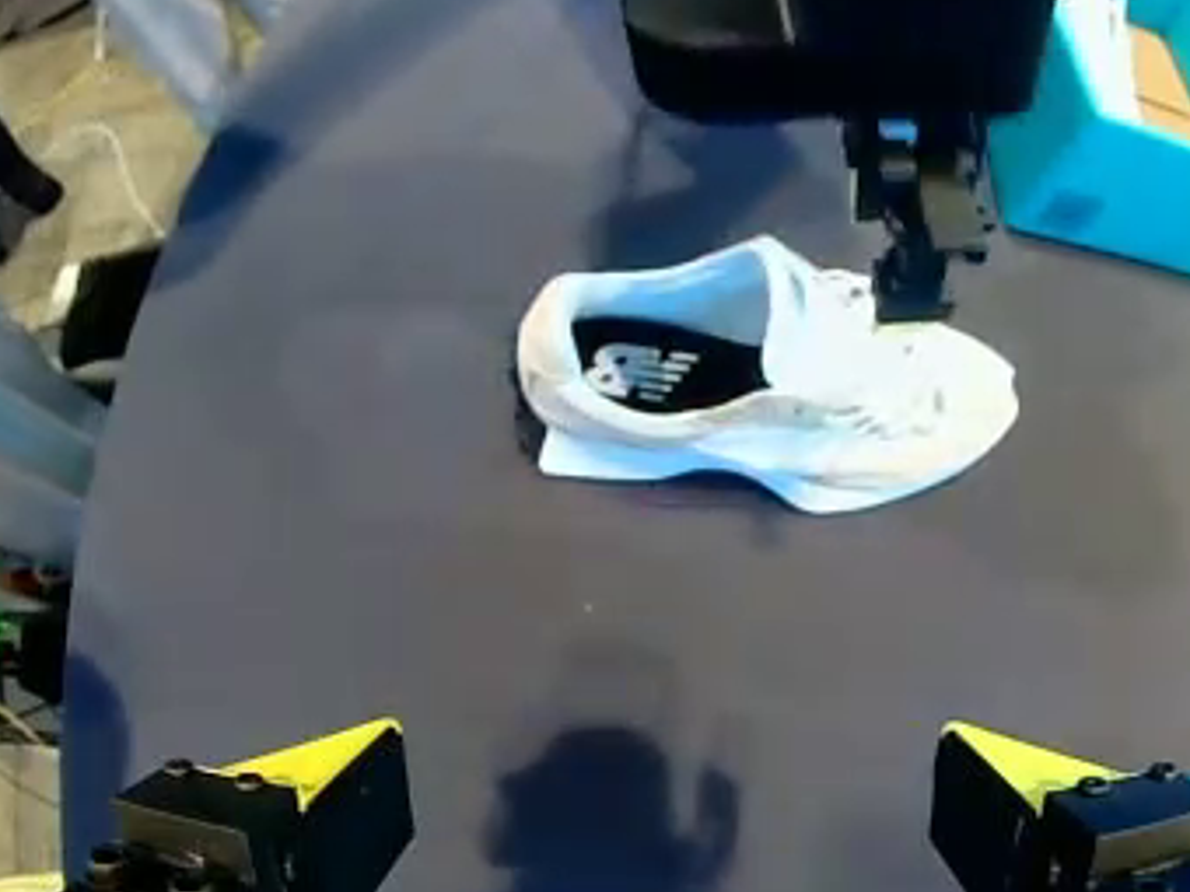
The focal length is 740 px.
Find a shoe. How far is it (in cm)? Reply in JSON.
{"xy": [810, 393], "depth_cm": 34.6}
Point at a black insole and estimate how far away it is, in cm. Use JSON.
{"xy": [652, 369], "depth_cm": 40.0}
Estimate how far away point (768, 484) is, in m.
0.417
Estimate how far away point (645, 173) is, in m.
0.491
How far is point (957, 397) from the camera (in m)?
0.387
